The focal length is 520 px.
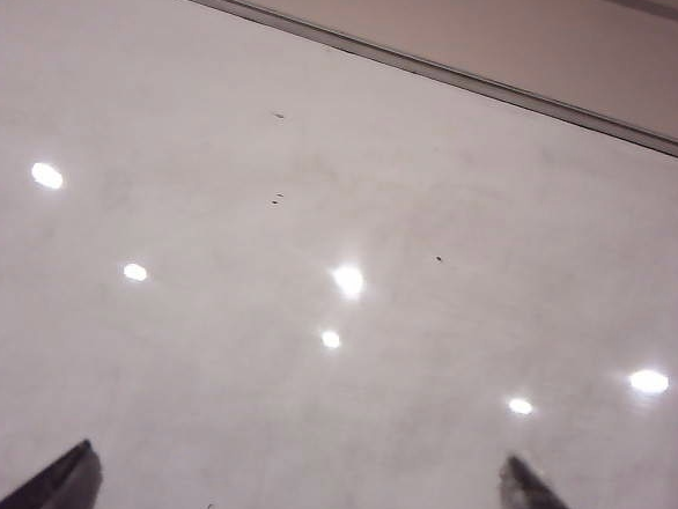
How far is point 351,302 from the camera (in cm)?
35.9

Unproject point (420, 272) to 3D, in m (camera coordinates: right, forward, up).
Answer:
(0.058, 0.370, -0.013)

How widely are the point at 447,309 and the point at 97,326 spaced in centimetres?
23.1

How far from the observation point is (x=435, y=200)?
0.389m

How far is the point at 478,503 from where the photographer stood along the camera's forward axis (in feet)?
1.087

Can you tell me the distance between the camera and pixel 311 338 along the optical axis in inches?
13.77

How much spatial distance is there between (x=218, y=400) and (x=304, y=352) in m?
0.062

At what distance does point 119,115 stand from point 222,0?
0.431 feet

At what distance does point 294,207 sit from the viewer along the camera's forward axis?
379 millimetres

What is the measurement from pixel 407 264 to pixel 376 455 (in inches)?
5.05

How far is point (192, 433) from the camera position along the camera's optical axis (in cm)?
32.9

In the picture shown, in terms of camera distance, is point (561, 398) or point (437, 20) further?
point (437, 20)

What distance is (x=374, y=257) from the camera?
37.1 centimetres

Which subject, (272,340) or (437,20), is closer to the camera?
(272,340)

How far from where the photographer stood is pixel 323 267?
366 mm

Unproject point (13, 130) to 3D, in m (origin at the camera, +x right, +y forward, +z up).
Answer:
(-0.233, 0.381, 0.089)

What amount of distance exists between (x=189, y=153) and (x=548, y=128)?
27.8cm

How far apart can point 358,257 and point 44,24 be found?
1.001ft

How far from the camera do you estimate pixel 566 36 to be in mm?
448

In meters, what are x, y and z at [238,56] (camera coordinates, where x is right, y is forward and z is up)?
(-0.079, 0.417, 0.156)

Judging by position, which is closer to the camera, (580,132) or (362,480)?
(362,480)
